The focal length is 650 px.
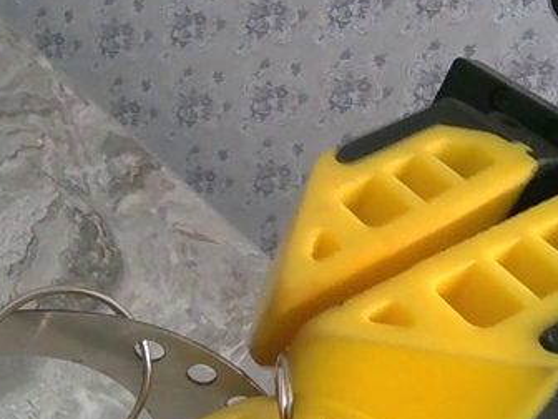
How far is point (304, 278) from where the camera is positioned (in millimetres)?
100

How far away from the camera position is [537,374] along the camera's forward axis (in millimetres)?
91

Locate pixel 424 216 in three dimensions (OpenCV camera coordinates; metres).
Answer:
(0.025, 0.001, 0.112)

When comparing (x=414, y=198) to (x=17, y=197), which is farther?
(x=17, y=197)

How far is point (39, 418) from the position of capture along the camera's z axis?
385 millimetres

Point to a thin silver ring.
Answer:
[58, 374]

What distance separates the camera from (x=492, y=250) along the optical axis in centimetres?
10.6

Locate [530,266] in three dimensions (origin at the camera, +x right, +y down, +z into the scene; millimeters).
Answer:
(41, 9, 107)

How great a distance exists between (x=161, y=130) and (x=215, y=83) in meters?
0.087

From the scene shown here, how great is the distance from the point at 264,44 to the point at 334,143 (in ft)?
0.418

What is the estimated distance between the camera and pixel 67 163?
0.560 metres

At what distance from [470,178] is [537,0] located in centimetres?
54.8

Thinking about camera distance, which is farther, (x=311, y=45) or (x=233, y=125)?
(x=233, y=125)

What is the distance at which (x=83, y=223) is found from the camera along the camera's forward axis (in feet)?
1.717

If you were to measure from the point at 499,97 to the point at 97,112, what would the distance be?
1.812 ft

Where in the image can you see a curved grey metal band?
[75, 343]

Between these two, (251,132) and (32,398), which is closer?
(32,398)

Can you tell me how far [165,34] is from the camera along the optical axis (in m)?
0.698

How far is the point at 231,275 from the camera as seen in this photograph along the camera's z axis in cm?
60.6
